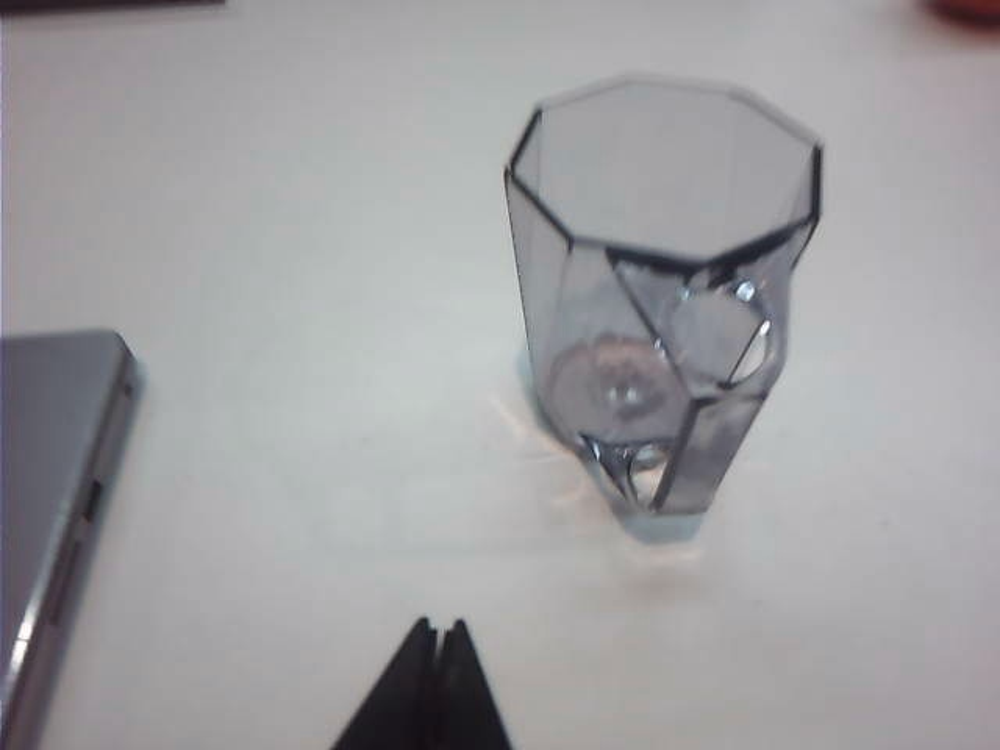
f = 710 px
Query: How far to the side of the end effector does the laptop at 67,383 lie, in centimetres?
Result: 14.4 centimetres to the left
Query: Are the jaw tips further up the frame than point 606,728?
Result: yes
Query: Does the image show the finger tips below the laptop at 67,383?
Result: yes
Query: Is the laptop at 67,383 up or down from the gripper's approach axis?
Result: down
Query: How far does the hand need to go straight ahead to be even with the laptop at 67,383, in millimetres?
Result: 139 millimetres
